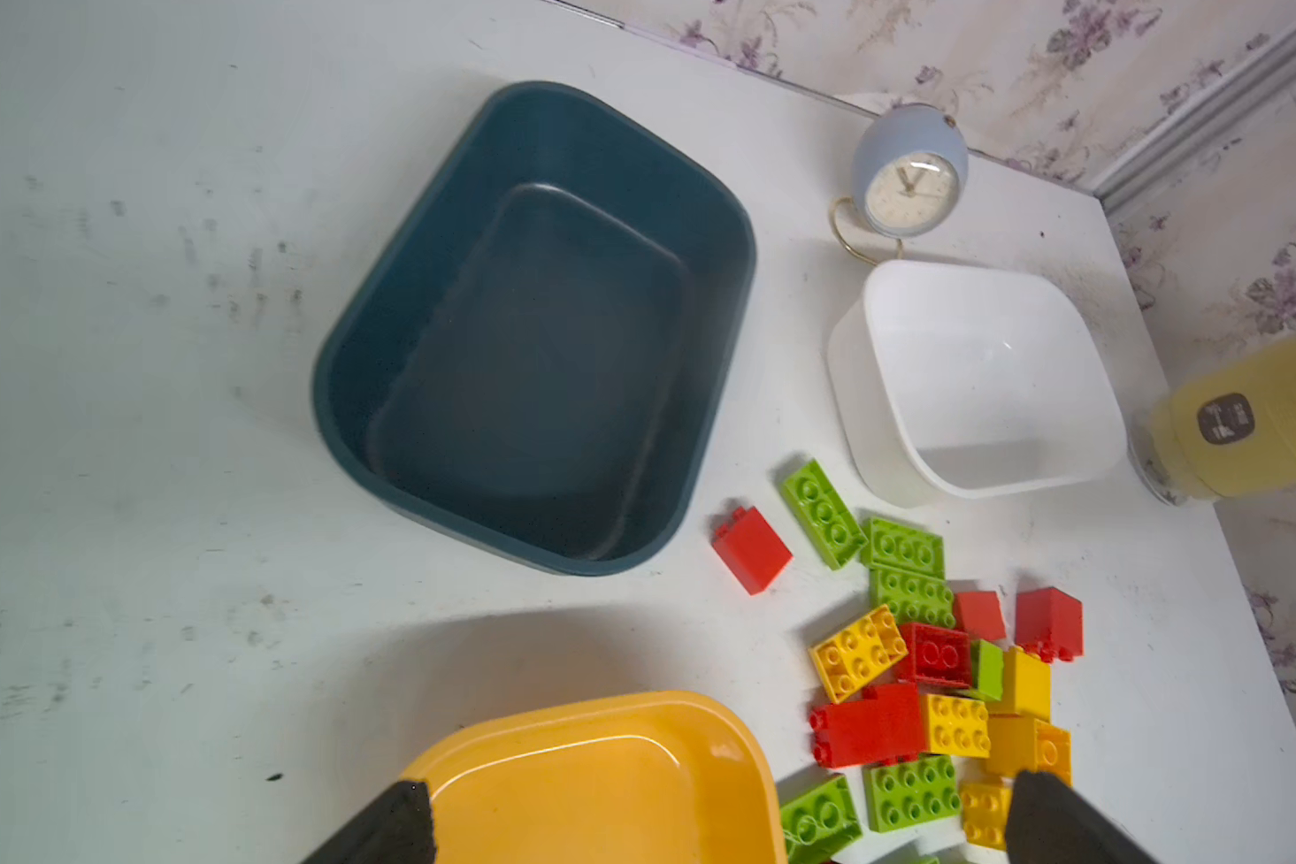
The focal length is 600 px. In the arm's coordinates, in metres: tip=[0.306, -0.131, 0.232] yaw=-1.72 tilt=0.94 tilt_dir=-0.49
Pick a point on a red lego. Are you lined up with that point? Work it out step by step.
Red lego: pixel (751, 550)
Going straight down, the gripper lands at: (524, 769)
Error right in the picture: about 0.114 m
Error up in the picture: about 0.106 m
Picture right, in the arm's axes = (cos(yaw), sin(yaw)) = (cos(-1.72), sin(-1.72)) = (-0.149, -0.989)
Picture up, in the arm's axes = (-sin(yaw), cos(yaw)) = (0.989, -0.149)
Move = error right * picture right + error up * picture up = 0.114 * (-0.149, -0.989) + 0.106 * (0.989, -0.149) = (0.088, -0.129) m
Goal = tip + move = (0.306, -0.131) + (0.088, -0.129) = (0.394, -0.260) m
Length of the move = sqrt(0.088^2 + (-0.129)^2) = 0.156 m
Lined up (within 0.02 m)? 0.156 >= 0.02, so no
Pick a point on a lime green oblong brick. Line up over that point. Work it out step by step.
Lime green oblong brick: pixel (816, 506)
Going straight down, the gripper lands at: (524, 769)
Error right in the picture: about 0.166 m
Error up in the picture: about 0.141 m
Picture right, in the arm's axes = (cos(yaw), sin(yaw)) = (cos(-1.72), sin(-1.72)) = (-0.149, -0.989)
Picture up, in the arm's axes = (-sin(yaw), cos(yaw)) = (0.989, -0.149)
Move = error right * picture right + error up * picture up = 0.166 * (-0.149, -0.989) + 0.141 * (0.989, -0.149) = (0.115, -0.185) m
Goal = tip + move = (0.306, -0.131) + (0.115, -0.185) = (0.421, -0.316) m
Length of the move = sqrt(0.115^2 + (-0.185)^2) = 0.218 m
Already lined up (within 0.02 m)? 0.218 >= 0.02, so no
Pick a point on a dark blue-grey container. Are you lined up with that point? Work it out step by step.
Dark blue-grey container: pixel (527, 355)
Going straight down, the gripper lands at: (524, 769)
Error right in the picture: about -0.022 m
Error up in the picture: about 0.201 m
Picture right, in the arm's axes = (cos(yaw), sin(yaw)) = (cos(-1.72), sin(-1.72)) = (-0.149, -0.989)
Picture up, in the arm's axes = (-sin(yaw), cos(yaw)) = (0.989, -0.149)
Move = error right * picture right + error up * picture up = -0.022 * (-0.149, -0.989) + 0.201 * (0.989, -0.149) = (0.202, -0.008) m
Goal = tip + move = (0.306, -0.131) + (0.202, -0.008) = (0.508, -0.139) m
Length of the move = sqrt(0.202^2 + (-0.008)^2) = 0.202 m
Lined up (within 0.02 m)? 0.202 >= 0.02, so no
